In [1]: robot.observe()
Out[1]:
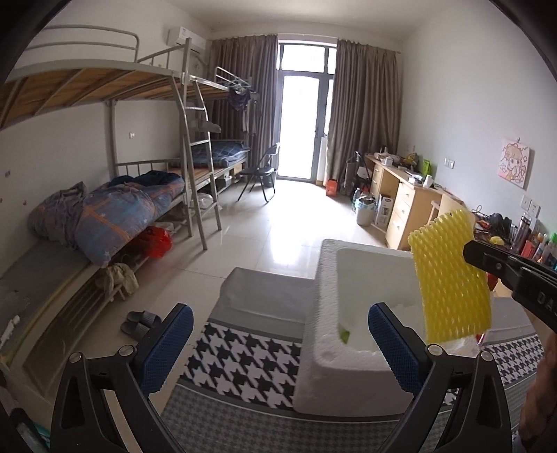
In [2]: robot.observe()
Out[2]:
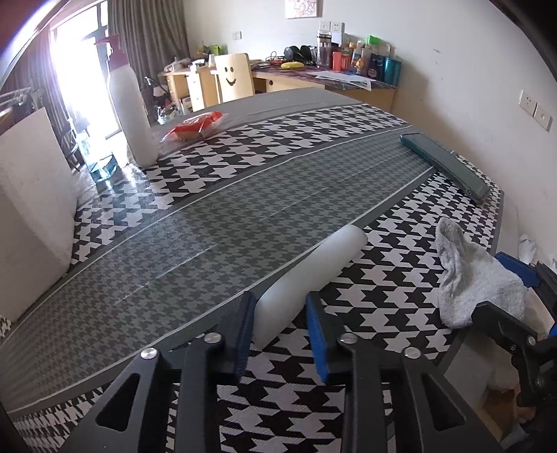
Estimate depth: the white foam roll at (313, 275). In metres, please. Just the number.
0.13
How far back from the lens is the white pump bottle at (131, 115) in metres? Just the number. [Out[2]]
0.18
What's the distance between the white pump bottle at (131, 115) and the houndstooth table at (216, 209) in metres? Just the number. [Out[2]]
0.17
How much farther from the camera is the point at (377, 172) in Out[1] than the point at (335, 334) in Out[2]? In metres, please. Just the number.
2.38
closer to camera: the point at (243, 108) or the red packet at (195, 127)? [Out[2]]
red packet at (195, 127)
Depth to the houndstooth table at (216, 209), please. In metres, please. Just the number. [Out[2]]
0.18
